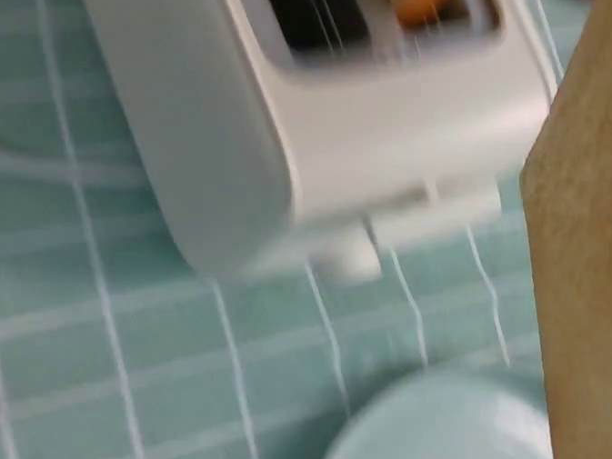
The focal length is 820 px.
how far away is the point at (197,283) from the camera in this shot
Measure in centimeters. 38 cm
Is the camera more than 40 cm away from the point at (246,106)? No
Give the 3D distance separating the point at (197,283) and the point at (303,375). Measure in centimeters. 7 cm
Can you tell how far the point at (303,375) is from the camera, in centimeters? 39 cm
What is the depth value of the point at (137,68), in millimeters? 323 mm
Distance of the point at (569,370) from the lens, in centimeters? 16 cm
